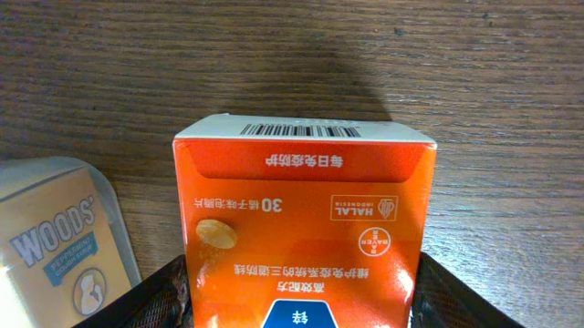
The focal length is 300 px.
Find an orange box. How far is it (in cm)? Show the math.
Location: (306, 210)
Opposite edges: (182, 220), (424, 220)
Size in the image = 424 − 182 = 242 px
True size ≈ 6.5 cm
Distance from the camera = focal length × true size ÷ size in the image = 300 × 6.5 ÷ 242 = 8.1 cm
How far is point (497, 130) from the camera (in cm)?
10.9
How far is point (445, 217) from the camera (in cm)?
11.9
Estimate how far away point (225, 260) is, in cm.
8.3
